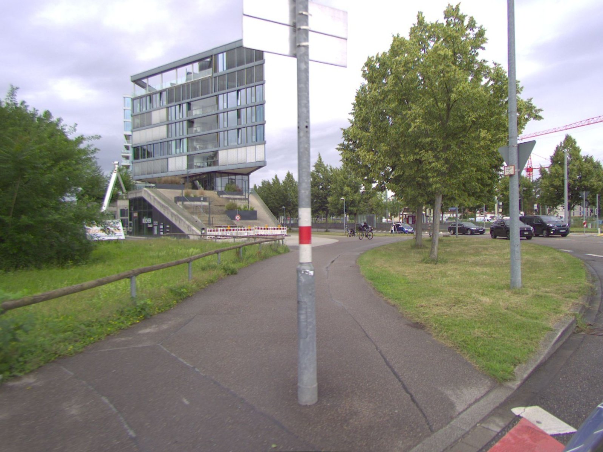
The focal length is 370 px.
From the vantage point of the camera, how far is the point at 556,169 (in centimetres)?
5906

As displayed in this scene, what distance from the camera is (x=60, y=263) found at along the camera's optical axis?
48.0 feet

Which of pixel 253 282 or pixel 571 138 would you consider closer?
pixel 253 282

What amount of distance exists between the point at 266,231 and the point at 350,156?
75.0ft

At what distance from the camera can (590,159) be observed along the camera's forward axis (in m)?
59.0

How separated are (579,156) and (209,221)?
57939mm

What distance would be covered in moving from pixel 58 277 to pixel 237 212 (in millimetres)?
35190

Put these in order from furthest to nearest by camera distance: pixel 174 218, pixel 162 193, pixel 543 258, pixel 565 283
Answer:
1. pixel 162 193
2. pixel 174 218
3. pixel 543 258
4. pixel 565 283

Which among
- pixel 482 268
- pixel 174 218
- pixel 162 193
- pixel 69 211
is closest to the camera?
pixel 482 268

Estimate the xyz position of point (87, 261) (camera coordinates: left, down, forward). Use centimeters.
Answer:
(886, 141, 1571)

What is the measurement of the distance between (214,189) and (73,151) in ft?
148

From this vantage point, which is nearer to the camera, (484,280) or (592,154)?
(484,280)

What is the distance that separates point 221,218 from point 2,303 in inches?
1499

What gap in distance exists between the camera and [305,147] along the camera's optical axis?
315 cm

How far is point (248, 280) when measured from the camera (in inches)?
389

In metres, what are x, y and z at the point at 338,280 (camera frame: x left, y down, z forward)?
(-0.96, 1.37, 9.80)

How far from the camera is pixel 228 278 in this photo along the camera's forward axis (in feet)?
33.1

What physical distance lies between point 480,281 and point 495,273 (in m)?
1.37

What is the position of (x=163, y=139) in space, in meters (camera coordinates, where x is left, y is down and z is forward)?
(24.63, -14.84, 67.04)

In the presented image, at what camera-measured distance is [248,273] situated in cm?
1119

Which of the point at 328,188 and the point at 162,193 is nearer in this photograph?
the point at 162,193

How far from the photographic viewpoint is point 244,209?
4680 cm

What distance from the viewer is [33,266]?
45.4 ft
